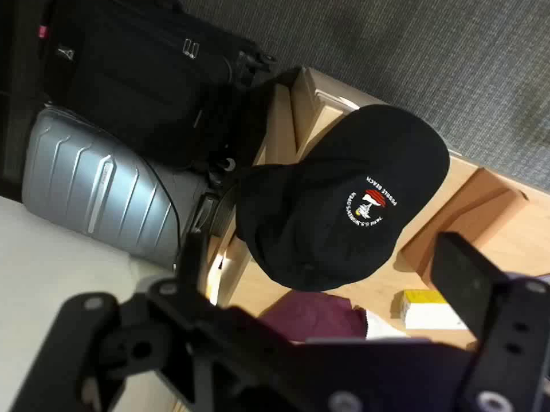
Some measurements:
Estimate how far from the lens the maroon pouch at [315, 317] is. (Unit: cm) Approximately 64.5 centimeters
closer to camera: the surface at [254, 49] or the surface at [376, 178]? The surface at [376, 178]
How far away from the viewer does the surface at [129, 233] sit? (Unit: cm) Approximately 125.3 centimeters
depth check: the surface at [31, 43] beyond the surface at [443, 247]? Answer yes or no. Yes
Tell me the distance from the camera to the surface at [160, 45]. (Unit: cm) Approximately 97.8 centimeters
